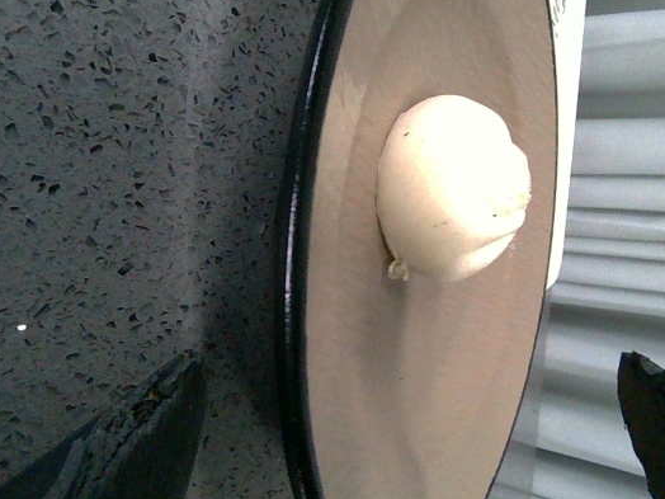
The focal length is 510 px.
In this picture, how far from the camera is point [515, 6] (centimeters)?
18.5 centimeters.
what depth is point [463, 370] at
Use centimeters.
22.0 centimeters.
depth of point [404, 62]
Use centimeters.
15.3 centimeters.
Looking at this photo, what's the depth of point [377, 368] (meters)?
0.162 meters.
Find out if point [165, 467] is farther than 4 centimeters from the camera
Yes.
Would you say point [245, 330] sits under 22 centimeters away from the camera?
Yes.
